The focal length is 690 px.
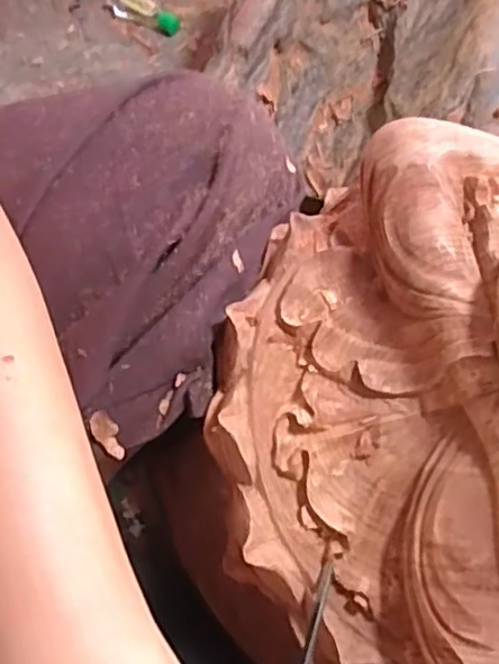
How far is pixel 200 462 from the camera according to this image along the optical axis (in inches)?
12.79

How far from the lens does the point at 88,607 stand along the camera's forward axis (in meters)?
0.202

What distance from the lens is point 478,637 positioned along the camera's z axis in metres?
0.201

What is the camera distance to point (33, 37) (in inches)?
19.70

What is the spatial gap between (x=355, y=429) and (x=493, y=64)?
230 mm

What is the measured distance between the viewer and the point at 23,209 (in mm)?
276

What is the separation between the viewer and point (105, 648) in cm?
19.9

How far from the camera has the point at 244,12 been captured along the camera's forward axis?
14.80 inches

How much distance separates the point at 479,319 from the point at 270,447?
89mm

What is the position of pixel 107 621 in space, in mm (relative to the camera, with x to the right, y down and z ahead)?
(-40, 82, 202)

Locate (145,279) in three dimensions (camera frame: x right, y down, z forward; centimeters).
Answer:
(-3.9, -2.0, 26.1)

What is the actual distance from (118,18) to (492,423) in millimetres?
412

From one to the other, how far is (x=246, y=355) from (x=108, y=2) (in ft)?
1.150

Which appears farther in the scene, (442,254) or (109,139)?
(109,139)

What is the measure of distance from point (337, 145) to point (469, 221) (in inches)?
7.51

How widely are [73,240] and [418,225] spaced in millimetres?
132

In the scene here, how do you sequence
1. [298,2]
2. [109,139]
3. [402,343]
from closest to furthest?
[402,343], [109,139], [298,2]

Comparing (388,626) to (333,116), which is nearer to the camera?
(388,626)

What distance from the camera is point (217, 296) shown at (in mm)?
280

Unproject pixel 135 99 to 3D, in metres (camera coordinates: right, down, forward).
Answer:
(-0.048, -0.099, 0.289)

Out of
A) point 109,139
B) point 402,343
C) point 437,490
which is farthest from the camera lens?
point 109,139

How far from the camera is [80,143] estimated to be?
11.08 inches

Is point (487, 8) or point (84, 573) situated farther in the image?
point (487, 8)
